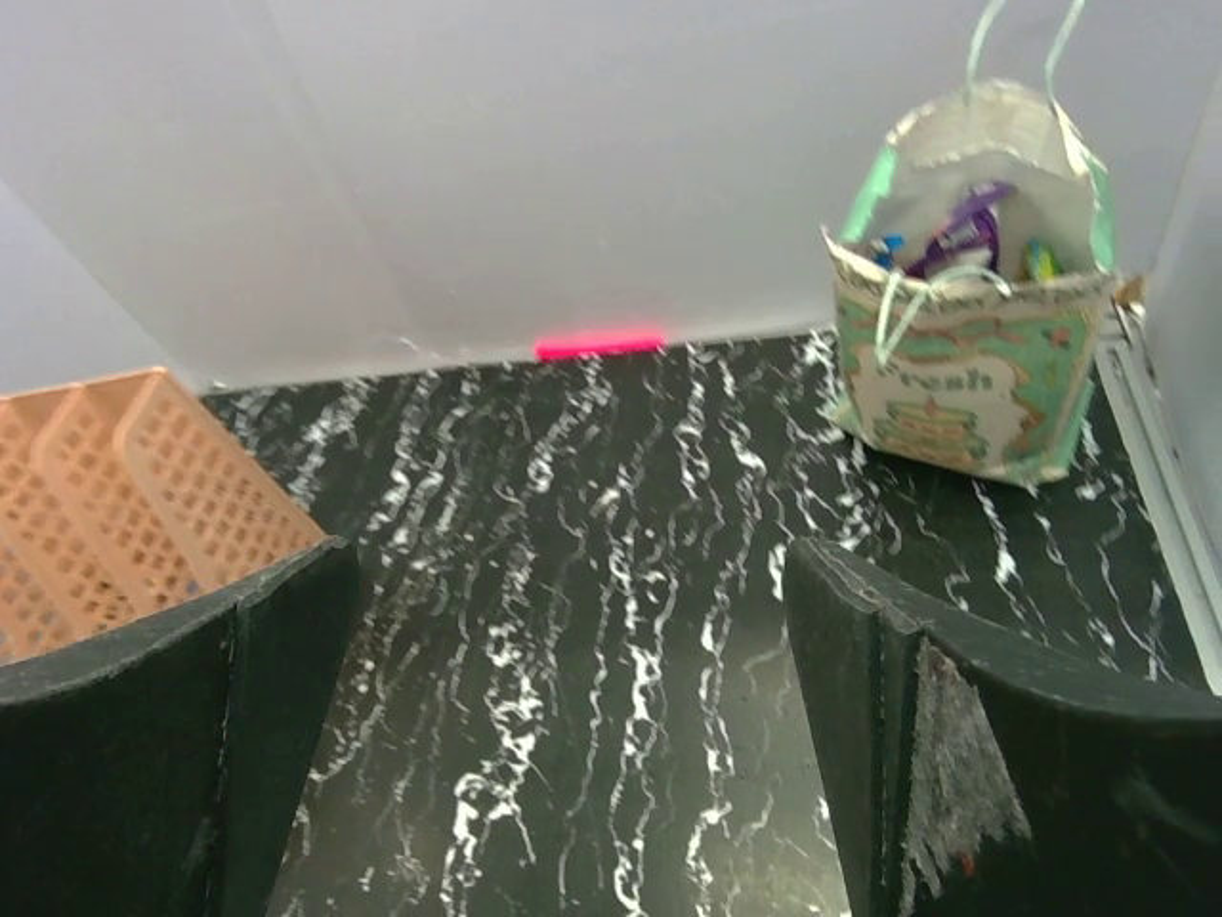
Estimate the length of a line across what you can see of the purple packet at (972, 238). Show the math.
True size ~ 4.9 cm
Opposite edges: (946, 219), (997, 256)
Apparent size = sqrt((997 - 946)**2 + (256 - 219)**2) = 63 px
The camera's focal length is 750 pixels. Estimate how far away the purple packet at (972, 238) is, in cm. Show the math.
Depth = focal length * true size / apparent size = 750 * 4.9 / 63 = 58.3 cm
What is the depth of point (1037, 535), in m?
0.598
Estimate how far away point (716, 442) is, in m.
0.749
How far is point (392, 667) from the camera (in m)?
0.683
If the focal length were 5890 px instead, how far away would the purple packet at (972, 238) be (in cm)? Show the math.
Depth = focal length * true size / apparent size = 5890 * 4.9 / 63 = 458.1 cm
